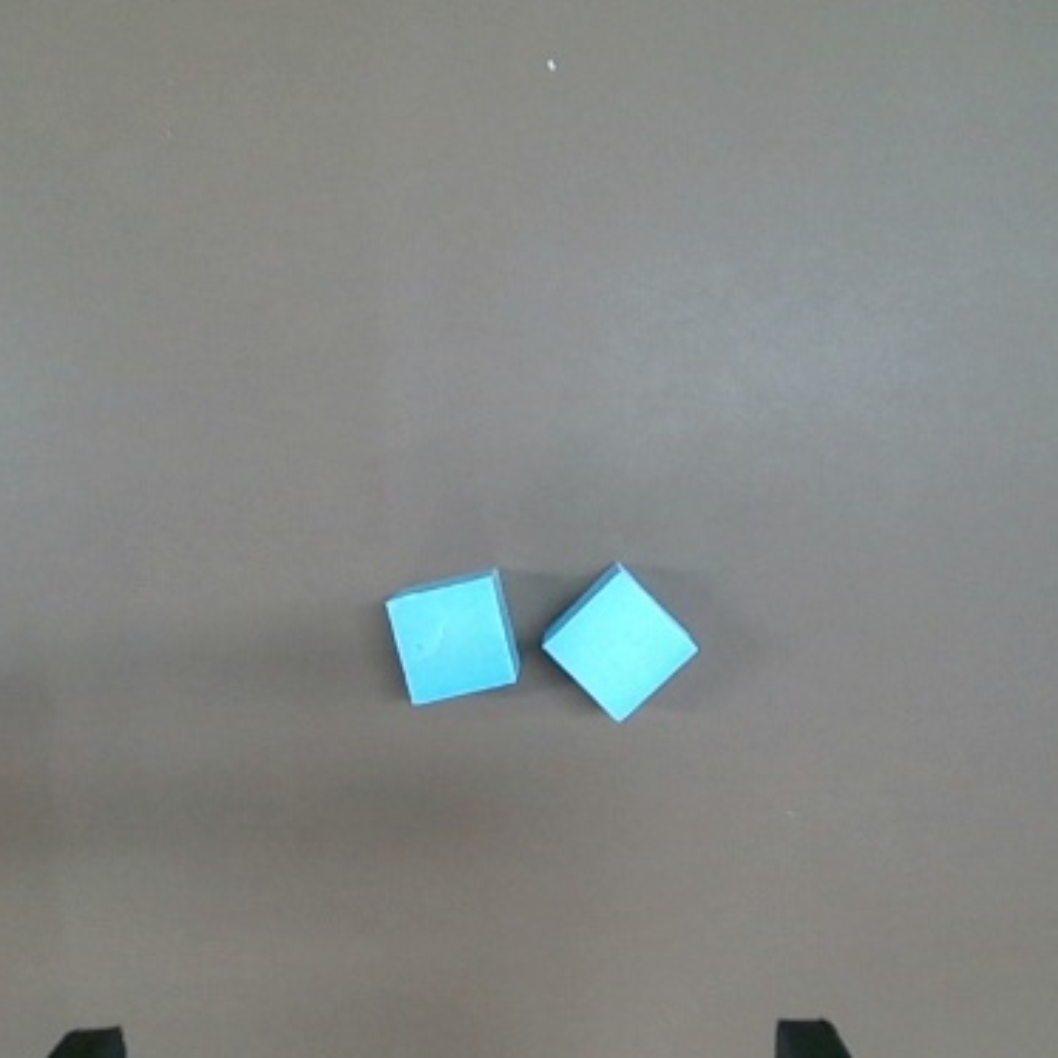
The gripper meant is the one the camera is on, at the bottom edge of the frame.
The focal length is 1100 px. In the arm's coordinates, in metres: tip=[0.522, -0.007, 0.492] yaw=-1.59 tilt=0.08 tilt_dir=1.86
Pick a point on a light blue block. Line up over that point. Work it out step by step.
Light blue block: pixel (616, 639)
Where the gripper would land: (563, 636)
Gap right in the image ≈ 0.029 m
Gap up in the image ≈ -0.001 m
Image right, in the arm's axes = (cos(yaw), sin(yaw)) = (cos(-1.59), sin(-1.59)) = (-0.019, -1.000)
Image up, in the arm's axes = (-sin(yaw), cos(yaw)) = (1.000, -0.019)
Move = gap right * image right + gap up * image up = 0.029 * (-0.019, -1.000) + (-0.001) * (1.000, -0.019) = (-0.002, -0.029) m
Target = tip + move = (0.522, -0.007) + (-0.002, -0.029) = (0.520, -0.036) m
Distance to move = sqrt((-0.002)^2 + (-0.029)^2) = 0.029 m
Lined up before the move (within 0.02 m)? 0.029 >= 0.02, so no
